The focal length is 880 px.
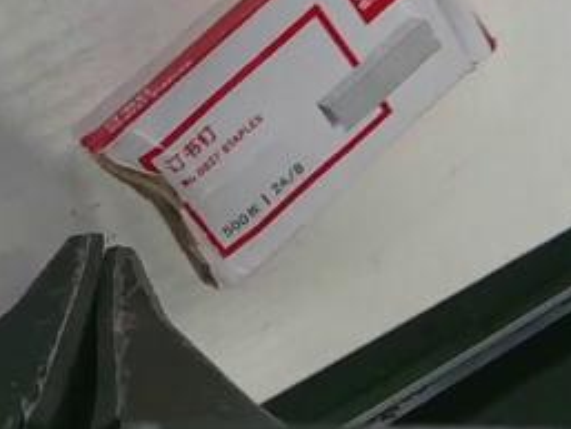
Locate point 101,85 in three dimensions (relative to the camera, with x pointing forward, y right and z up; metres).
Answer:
(0.155, -0.033, 0.023)

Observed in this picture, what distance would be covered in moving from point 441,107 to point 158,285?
69 millimetres

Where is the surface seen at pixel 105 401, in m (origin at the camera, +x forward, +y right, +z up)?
(0.081, -0.017, -0.018)

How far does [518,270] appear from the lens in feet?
0.703

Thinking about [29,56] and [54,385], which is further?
[29,56]

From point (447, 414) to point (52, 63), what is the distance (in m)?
0.131

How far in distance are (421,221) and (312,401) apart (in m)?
0.047

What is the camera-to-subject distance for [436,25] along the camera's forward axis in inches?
6.61

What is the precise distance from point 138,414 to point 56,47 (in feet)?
0.295

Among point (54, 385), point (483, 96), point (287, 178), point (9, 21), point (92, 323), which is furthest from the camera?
point (483, 96)

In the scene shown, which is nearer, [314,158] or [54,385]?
[54,385]

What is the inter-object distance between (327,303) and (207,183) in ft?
0.157

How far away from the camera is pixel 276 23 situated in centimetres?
15.5

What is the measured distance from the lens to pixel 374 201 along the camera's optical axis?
188mm

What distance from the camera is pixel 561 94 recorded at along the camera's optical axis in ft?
0.659

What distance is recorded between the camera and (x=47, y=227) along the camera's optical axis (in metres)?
0.159

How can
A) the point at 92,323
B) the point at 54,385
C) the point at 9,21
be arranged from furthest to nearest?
the point at 9,21, the point at 92,323, the point at 54,385

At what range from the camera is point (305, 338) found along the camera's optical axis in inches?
7.55

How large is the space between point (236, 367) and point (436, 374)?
55 mm

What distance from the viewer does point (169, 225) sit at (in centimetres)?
16.7

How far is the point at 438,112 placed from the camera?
18.8 centimetres

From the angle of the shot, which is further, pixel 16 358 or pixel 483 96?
pixel 483 96

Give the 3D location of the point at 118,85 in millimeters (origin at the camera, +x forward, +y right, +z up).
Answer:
(156, -30, 23)
